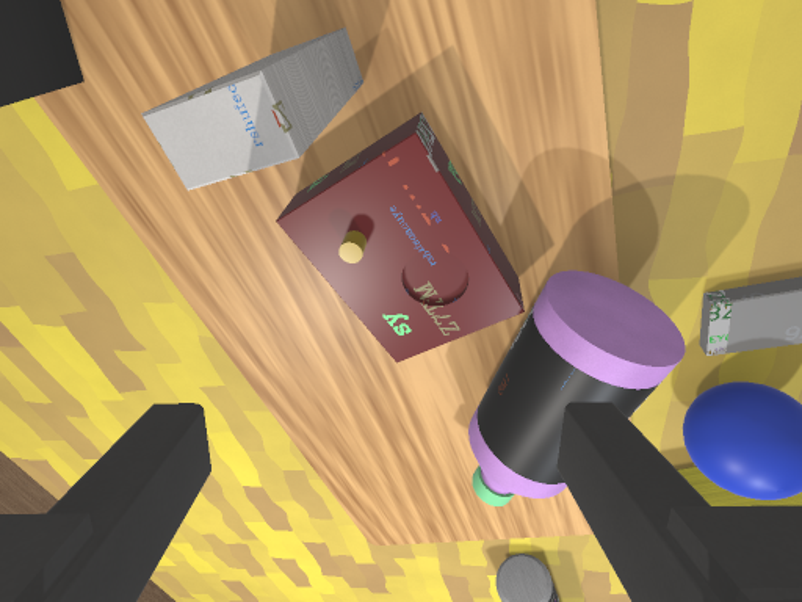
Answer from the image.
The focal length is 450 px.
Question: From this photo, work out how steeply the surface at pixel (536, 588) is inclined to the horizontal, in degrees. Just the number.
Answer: 89

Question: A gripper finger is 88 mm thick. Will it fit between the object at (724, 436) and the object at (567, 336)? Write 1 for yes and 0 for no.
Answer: 0

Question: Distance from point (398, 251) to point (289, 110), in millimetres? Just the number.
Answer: 102

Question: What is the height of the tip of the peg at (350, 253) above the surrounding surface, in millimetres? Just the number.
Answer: 11

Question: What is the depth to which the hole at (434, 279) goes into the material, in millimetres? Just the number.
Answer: 3

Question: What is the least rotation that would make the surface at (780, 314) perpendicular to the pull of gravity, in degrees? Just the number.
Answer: 0

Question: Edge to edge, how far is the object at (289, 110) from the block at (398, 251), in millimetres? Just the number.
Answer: 24

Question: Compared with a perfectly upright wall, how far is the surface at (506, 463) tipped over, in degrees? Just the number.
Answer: 57

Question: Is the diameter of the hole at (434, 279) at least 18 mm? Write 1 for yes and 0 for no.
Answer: 1

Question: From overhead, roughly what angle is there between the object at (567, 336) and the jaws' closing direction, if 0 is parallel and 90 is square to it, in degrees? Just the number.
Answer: 77

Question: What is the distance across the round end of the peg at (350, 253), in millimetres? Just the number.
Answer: 11

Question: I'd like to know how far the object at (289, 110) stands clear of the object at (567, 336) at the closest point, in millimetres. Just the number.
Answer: 125

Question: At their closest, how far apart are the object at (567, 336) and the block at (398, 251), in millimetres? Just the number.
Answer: 4

